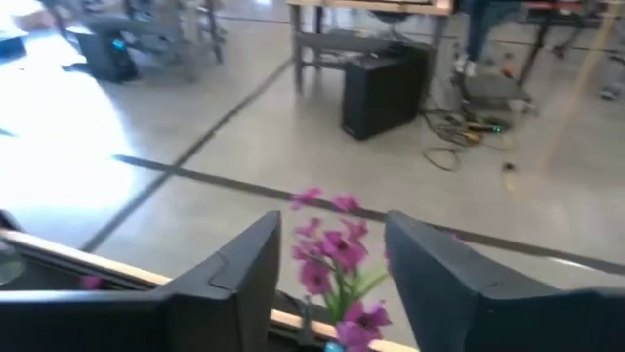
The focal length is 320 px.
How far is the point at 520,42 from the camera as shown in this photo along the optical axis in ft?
12.17

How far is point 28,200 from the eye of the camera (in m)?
2.00

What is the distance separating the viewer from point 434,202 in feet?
6.31

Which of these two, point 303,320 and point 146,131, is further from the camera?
point 146,131

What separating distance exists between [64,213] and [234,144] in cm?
116.0

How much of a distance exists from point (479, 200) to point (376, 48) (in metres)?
1.27

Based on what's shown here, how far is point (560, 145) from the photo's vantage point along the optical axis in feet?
7.73

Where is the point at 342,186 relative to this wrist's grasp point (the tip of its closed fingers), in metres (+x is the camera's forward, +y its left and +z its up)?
(1.948, -0.197, -0.067)

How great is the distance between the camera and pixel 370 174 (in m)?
2.14

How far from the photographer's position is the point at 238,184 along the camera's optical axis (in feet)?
6.87

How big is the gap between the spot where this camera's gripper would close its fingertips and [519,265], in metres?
1.84

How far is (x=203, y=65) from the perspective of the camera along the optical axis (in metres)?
3.71

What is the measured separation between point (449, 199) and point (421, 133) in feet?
2.48

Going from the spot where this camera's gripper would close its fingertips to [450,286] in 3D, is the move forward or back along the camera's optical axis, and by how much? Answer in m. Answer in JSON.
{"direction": "back", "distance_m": 0.042}

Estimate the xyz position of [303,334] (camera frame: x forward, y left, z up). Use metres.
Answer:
(0.470, 0.010, -0.240)

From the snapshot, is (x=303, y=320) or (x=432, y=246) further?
(x=303, y=320)

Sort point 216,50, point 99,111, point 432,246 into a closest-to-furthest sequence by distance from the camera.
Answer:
point 432,246 < point 99,111 < point 216,50

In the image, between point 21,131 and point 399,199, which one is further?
point 21,131

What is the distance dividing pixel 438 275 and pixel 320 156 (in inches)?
88.34

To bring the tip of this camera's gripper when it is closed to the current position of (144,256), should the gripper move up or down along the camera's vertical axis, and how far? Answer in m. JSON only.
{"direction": "down", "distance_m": 0.417}

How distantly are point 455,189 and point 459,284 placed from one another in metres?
2.15

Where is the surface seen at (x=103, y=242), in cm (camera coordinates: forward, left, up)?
(172.2, 113.3, -38.3)

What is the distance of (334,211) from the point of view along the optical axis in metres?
1.87

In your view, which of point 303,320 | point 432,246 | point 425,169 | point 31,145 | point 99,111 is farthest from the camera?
point 99,111

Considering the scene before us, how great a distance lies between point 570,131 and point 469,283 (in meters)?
3.21

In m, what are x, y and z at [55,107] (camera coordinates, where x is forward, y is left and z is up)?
(2.993, 2.430, 0.627)

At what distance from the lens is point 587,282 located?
148.7 centimetres
